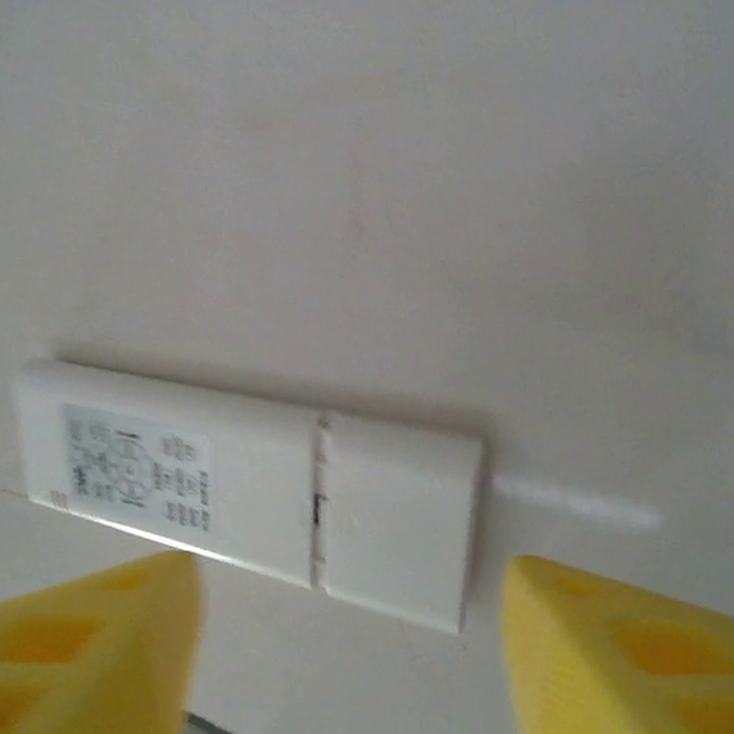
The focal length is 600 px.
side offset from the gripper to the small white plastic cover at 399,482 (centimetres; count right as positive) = +1.2
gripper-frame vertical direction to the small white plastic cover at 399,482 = down
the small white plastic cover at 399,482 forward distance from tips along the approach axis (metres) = 0.055
